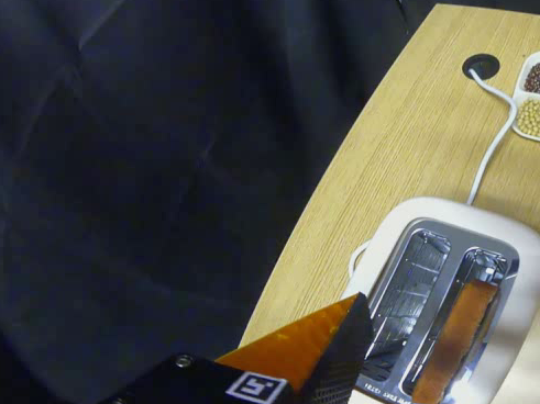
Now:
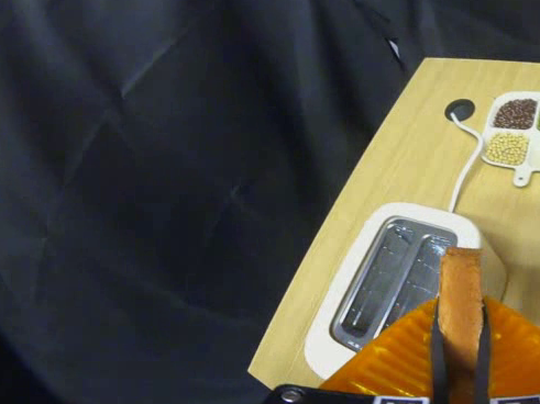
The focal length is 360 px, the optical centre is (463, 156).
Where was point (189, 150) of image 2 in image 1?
[156, 110]
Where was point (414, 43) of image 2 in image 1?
out of view
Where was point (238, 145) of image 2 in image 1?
[212, 101]
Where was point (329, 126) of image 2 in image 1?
[318, 81]
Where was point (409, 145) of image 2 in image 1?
[418, 107]
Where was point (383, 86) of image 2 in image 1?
[382, 34]
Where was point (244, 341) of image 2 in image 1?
[228, 324]
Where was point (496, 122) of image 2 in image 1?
[528, 85]
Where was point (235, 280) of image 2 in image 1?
[210, 257]
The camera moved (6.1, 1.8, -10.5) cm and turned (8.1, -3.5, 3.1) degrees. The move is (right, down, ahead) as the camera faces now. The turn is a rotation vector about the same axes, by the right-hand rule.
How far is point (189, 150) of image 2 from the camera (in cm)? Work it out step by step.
Same point in image 1: (156, 110)
Lens distortion: too large to triangulate
Depth ≈ 62.8 cm
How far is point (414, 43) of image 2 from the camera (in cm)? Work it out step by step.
Same point in image 1: out of view, so can't triangulate
Depth ≈ 103.9 cm
